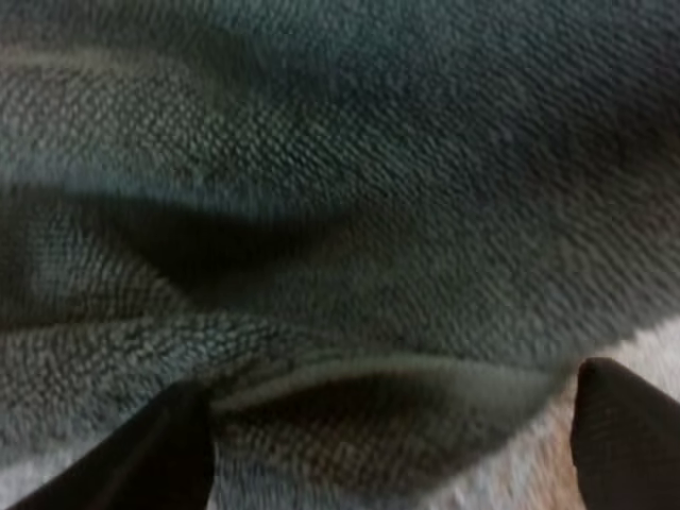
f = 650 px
(1) distance from camera to the point at [197, 27]? In inches, please.
Solution: Maybe 4.7 in.
(2) Distance of the point at [78, 364] from the lens? In inches, please.
Solution: Its depth is about 4.1 in.
(3) Let me know the depth of the point at [159, 72]. In inches, please.
Solution: I'd say 4.7 in.
(4) The point at [221, 480] is how far from the camera? In inches, please.
Solution: About 4.0 in.
(5) camera to the point at [22, 423] distance pls
In inches, please.
Solution: Estimated at 4.1 in.
(6) What distance is the point at [343, 116] from the camera at? In inches, please.
Solution: Estimated at 4.7 in.
